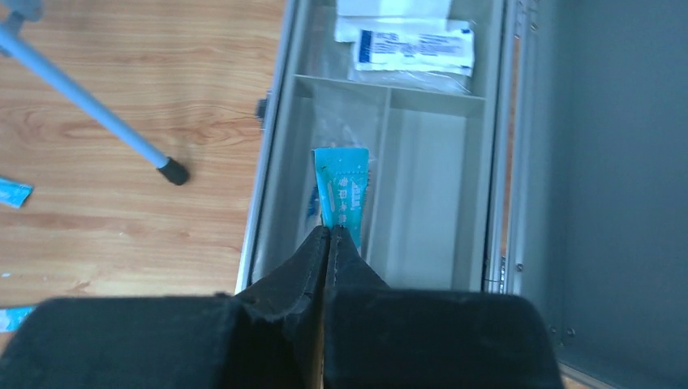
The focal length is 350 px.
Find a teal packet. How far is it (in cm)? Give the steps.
Pixel: (340, 162)
Edges: (320, 198), (364, 198)
Apparent size = 364 - 320 = 44 px
Physical size ≈ 1.8 cm
Depth = focal length × physical size / apparent size = 350 × 1.8 / 44 = 14.3 cm
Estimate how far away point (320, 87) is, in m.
0.25
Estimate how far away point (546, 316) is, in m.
0.20
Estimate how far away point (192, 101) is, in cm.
35.7
